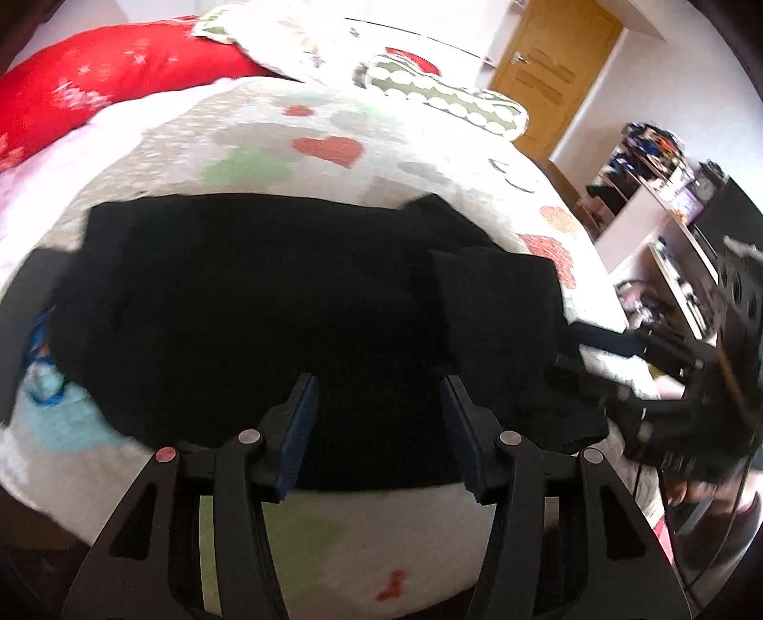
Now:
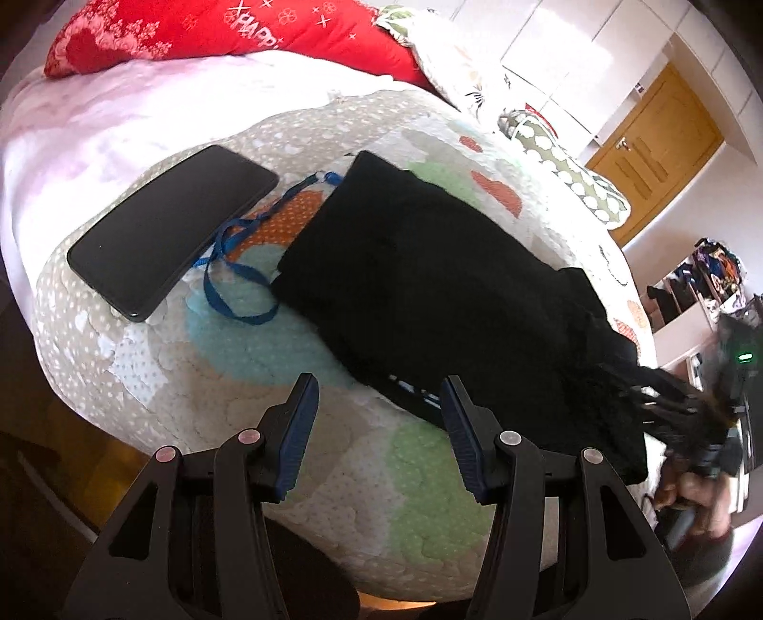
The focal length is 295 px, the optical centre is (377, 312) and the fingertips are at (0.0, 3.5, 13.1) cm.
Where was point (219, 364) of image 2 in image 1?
[45, 445]
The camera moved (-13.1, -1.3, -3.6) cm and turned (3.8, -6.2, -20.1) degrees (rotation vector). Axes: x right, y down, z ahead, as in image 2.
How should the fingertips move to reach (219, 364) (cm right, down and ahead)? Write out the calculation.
Match in image 1: (45, 445)
Lens distortion: too large to triangulate
Depth ~ 12.4 cm
Right of the camera ~ -7.5 cm
Down from the camera ~ 2.5 cm
Offset = (right, down, depth) - fingertips = (-7.5, 2.5, 12.4) - (0.0, 3.5, 13.1) = (-7.5, -1.0, -0.7) cm
Is that point where the fingertips would close? no
